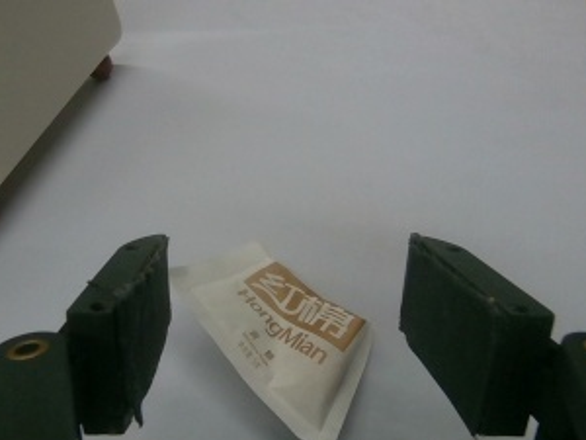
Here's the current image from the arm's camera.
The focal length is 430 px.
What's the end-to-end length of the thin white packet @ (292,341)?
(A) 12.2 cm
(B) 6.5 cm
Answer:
(B)
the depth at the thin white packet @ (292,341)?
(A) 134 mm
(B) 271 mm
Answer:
(A)
